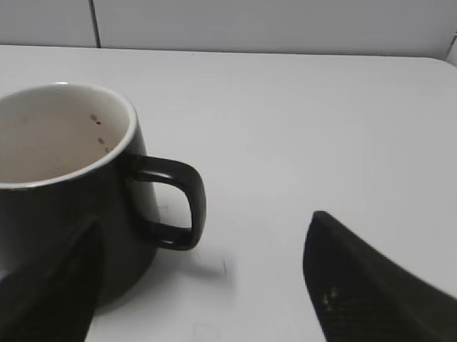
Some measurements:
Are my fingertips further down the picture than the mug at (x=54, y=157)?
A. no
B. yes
B. yes
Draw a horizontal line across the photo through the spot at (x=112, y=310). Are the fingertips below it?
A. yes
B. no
B. no
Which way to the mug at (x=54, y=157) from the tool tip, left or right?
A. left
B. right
A. left
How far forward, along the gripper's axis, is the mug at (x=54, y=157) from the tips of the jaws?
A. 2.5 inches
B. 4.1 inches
B. 4.1 inches
